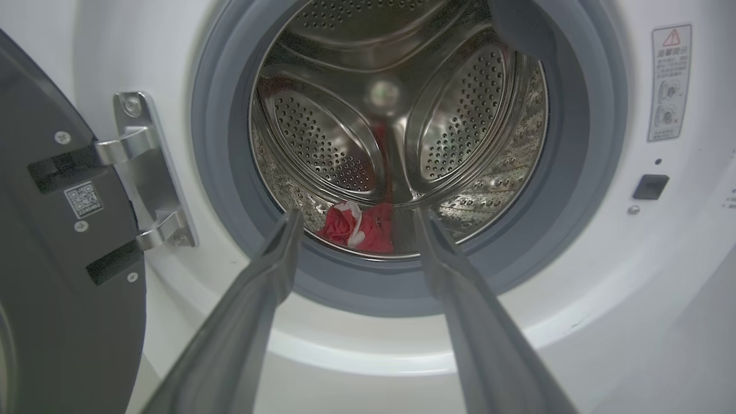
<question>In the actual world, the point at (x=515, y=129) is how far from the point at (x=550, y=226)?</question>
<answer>365 mm</answer>
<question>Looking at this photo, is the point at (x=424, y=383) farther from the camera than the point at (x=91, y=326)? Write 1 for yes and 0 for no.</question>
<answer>1</answer>
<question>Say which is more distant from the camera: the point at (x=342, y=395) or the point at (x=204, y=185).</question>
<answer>the point at (x=342, y=395)</answer>
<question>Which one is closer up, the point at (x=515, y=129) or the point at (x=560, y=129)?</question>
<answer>the point at (x=560, y=129)</answer>
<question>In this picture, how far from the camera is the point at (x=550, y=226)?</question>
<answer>255 mm</answer>
